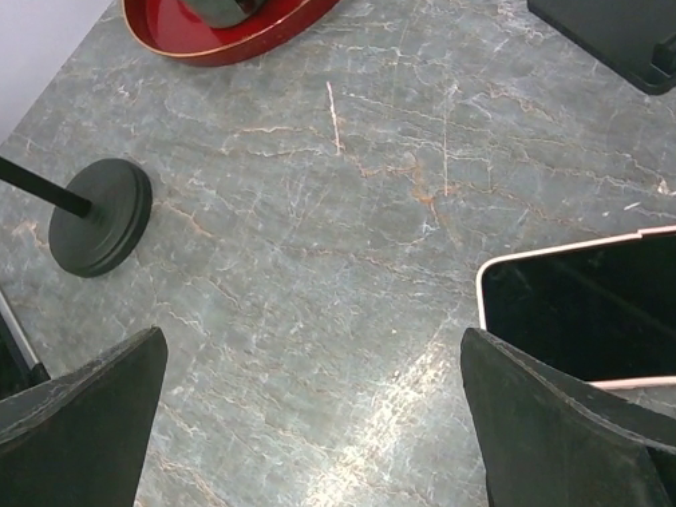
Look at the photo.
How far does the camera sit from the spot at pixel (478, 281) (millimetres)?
roughly 295 millimetres

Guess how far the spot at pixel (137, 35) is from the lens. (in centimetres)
roughly 50.2 centimetres

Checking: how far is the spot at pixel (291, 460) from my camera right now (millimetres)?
roughly 314 millimetres

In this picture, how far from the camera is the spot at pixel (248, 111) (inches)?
roughly 17.2 inches

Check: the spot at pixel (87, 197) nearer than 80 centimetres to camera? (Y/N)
Y

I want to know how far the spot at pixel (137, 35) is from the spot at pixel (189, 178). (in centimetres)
roughly 17.5 centimetres

